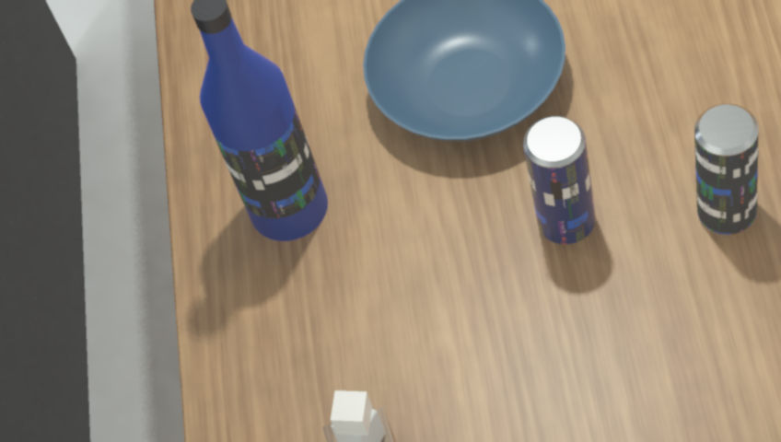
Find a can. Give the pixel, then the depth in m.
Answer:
(560, 180), 1.483 m

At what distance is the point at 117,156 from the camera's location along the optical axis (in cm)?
249.1

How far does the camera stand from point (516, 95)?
1.669 m

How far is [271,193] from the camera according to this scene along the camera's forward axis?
1561 mm

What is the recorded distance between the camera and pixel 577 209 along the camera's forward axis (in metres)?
1.527

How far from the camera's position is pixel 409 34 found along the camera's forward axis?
5.607 ft

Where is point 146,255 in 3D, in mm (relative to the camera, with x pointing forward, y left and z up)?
(2390, 335, -47)

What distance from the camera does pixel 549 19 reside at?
1.665 metres

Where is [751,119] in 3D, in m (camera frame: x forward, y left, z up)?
(1.455, -0.302, 0.085)

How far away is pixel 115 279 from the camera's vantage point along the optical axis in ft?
7.800

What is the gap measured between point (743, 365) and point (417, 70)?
1.457 ft

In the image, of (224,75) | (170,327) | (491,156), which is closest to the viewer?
(224,75)

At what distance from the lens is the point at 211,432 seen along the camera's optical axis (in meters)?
1.534

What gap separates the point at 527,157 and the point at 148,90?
3.848 feet

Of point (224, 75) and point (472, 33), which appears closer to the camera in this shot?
point (224, 75)

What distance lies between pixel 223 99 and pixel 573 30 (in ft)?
1.346

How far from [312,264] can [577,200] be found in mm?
260

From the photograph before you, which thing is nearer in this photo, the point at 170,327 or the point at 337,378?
the point at 337,378
